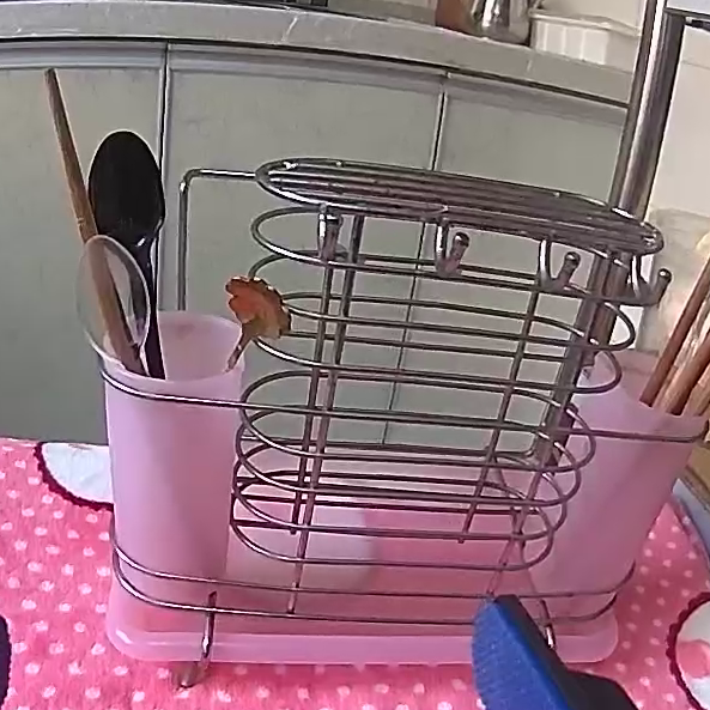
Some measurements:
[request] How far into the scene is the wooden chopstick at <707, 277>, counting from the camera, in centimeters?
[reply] 29.7cm.
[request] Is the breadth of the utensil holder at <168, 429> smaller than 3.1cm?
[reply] No.
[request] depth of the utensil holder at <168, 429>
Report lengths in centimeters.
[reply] I'd say 28.5cm.
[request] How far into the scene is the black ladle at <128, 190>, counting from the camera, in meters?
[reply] Estimated at 0.292m.
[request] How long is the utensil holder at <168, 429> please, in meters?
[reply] That's around 0.135m.
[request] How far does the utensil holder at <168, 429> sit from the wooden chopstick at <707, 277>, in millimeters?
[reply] Roughly 259mm.
